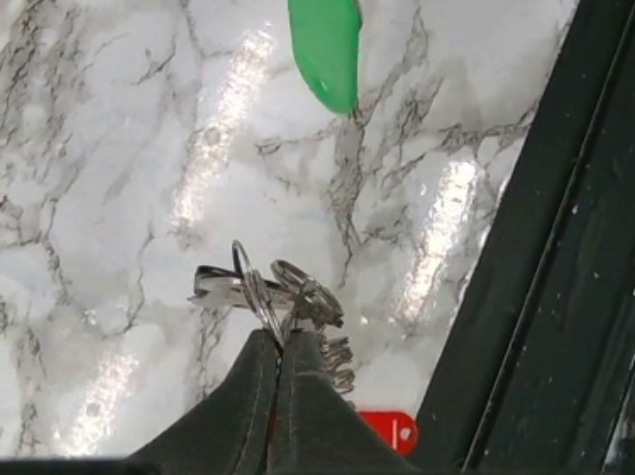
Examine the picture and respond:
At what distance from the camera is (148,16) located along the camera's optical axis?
345 mm

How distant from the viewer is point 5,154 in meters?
0.323

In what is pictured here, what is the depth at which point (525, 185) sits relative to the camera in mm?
360

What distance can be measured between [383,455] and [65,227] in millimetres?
276

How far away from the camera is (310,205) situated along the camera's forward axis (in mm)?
339

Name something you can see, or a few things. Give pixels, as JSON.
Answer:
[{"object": "thin coiled metal keyring", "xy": [249, 284]}, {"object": "green plastic-headed key", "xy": [325, 26]}]

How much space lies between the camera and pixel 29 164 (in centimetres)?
32.4

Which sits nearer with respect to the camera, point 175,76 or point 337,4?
point 337,4

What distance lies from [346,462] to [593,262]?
315mm

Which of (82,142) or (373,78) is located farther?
(373,78)

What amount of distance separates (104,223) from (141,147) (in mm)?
43

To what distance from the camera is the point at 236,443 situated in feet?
0.273

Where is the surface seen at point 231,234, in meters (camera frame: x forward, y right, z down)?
(0.331, -0.043, -0.001)

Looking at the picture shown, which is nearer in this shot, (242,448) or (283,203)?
(242,448)

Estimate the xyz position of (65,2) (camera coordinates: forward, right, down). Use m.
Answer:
(0.341, -0.129, -0.120)

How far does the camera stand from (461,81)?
363 millimetres

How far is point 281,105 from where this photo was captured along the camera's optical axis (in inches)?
13.66

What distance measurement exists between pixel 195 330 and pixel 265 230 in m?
0.060
